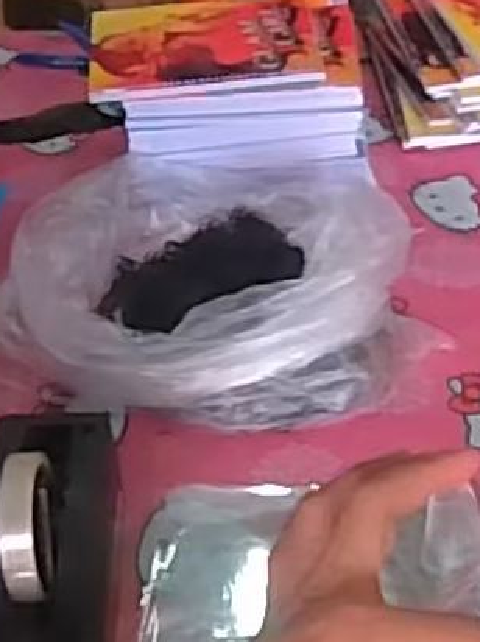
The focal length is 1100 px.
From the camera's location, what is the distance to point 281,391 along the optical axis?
0.810 m

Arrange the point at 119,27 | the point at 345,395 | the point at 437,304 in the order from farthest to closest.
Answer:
the point at 119,27 > the point at 437,304 > the point at 345,395

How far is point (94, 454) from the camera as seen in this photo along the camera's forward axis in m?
0.713

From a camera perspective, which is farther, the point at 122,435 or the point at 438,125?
the point at 438,125

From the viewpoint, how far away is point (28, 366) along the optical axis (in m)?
0.868

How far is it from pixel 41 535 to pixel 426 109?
63.6 cm

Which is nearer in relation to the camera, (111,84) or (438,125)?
(111,84)

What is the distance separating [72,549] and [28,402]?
0.703ft

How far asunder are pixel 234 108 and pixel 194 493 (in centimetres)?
34.9

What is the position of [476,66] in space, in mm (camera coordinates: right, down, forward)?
(220, -238, 1035)

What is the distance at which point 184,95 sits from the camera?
94.6 centimetres

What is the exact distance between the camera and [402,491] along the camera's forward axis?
1.326 ft

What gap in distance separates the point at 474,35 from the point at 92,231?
0.441m

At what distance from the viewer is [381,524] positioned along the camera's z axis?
398mm

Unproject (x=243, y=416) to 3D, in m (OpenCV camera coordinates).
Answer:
(0.003, 0.071, 0.808)

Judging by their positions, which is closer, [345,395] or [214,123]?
[345,395]

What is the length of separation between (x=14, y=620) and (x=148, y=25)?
1.952 feet

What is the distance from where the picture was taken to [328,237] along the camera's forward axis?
0.812 m

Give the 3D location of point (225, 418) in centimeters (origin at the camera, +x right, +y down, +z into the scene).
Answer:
(-1.1, 7.2, 81.2)

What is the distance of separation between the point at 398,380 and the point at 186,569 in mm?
227

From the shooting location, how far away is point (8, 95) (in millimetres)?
1222

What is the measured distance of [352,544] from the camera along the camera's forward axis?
1.296 ft

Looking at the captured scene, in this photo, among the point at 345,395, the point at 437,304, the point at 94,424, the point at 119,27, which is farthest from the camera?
the point at 119,27
